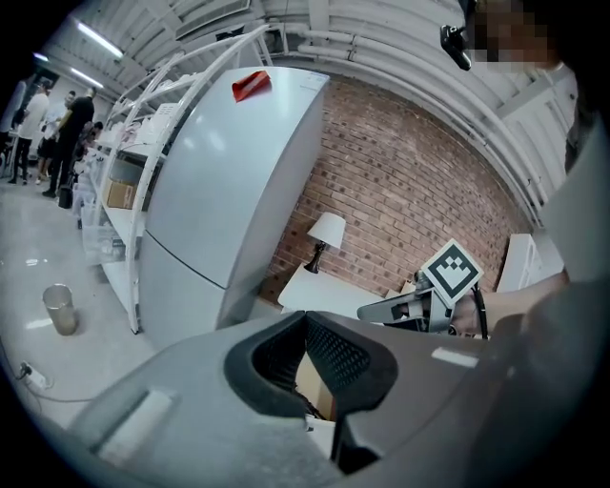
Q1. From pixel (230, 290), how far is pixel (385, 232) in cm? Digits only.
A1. 98.1

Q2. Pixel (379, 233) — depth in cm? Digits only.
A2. 93.3

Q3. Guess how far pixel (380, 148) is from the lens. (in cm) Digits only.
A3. 89.8

